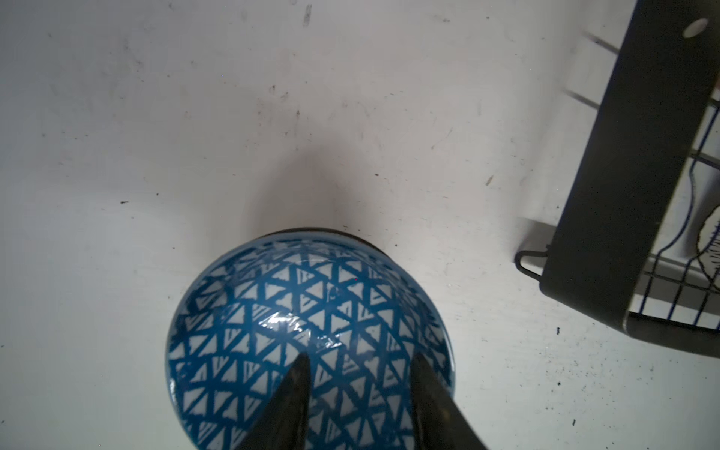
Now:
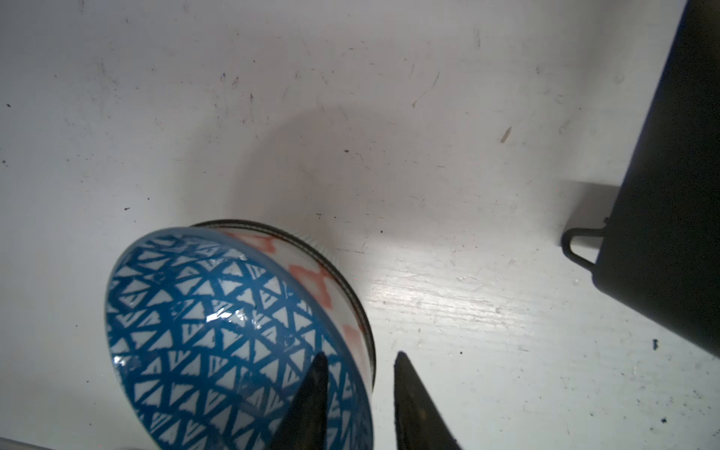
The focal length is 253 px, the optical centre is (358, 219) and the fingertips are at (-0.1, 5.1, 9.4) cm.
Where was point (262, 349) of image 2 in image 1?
[293, 352]
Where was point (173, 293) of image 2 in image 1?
[230, 295]
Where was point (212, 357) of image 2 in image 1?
[246, 362]
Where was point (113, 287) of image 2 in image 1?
[198, 287]
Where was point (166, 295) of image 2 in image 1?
[225, 297]
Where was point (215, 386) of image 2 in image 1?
[250, 391]
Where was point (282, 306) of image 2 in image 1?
[321, 309]
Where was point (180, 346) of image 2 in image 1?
[221, 351]
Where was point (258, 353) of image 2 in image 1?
[289, 356]
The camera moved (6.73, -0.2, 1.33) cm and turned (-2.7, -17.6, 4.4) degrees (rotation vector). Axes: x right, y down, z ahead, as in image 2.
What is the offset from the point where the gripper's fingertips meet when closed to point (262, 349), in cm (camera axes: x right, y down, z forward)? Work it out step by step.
Same point in image 1: (293, 352)
Lens distortion: small
With the camera's turn undone = (293, 352) rotated by (2.7, 17.6, -4.4) degrees = (382, 336)
Shift in x = 382 - 262 = 120 px
Pixels from centre = 382 - 358 = 24 px
Depth = (focal length * move right - pixels from centre * move ahead) / shift = (253 * 6.73 - 24 * 1.33) / 120 = (1702.69 - 31.92) / 120 = 1670.77 / 120 = 13.9 cm
Right of the camera: about -5.3 cm
Down from the camera: about 6.7 cm
Offset = (right, down, depth) - fingertips = (-5.3, 6.7, 13.9) - (-0.1, 5.1, 9.4) = (-5.2, 1.6, 4.5) cm
Is that point where the fingertips would close? no
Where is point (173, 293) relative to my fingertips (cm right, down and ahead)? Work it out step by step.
Same point in image 1: (230, 295)
Lens distortion: small
With the camera's turn undone = (230, 295) rotated by (2.7, 17.6, -4.4) degrees = (323, 281)
Shift in x = 323 - 173 = 150 px
Pixels from centre = 323 - 358 = -35 px
Depth = (focal length * move right - pixels from centre * move ahead) / shift = (253 * 6.73 - (-35) * 1.33) / 150 = (1702.69 - (-46.55)) / 150 = 1749.24 / 150 = 11.7 cm
Right of the camera: about -8.6 cm
Down from the camera: about 3.2 cm
Offset = (right, down, depth) - fingertips = (-8.6, 3.2, 11.7) - (-0.1, 5.1, 9.4) = (-8.5, -1.9, 2.3) cm
Is that point where the fingertips would close? no
